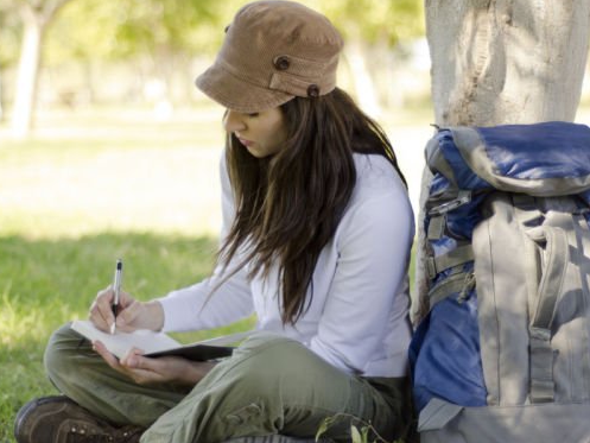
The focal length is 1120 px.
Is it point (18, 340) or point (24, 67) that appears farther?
point (24, 67)

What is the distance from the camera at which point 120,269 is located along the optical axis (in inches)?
151

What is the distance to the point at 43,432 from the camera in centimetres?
386

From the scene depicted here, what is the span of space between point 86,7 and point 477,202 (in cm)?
3328

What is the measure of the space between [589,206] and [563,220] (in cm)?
14

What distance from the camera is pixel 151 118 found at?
43.9 m

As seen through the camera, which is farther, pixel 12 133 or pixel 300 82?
pixel 12 133

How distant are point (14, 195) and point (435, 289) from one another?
35.3 feet

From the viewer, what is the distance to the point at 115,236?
961cm

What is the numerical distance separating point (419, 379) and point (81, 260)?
531 cm

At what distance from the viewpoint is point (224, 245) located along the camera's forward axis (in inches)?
147

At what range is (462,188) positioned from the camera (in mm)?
3259

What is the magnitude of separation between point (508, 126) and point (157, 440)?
1.46 metres

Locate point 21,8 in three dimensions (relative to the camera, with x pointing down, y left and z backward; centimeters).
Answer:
(-496, 637, -2652)

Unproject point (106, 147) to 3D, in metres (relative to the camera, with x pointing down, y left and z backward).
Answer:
(-1.51, 3.87, -23.16)

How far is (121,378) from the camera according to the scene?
3934 millimetres

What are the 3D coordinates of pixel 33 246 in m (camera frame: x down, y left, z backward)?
(0.20, 2.07, -8.98)

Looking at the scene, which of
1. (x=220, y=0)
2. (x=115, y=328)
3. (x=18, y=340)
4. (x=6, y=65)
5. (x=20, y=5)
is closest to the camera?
(x=115, y=328)

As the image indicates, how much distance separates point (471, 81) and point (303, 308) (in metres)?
1.08

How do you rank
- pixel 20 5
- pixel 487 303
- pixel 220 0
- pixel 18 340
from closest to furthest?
1. pixel 487 303
2. pixel 18 340
3. pixel 20 5
4. pixel 220 0

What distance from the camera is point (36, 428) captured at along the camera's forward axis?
12.7 feet

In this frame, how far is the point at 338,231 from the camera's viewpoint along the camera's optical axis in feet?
11.3

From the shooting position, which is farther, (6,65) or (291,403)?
(6,65)
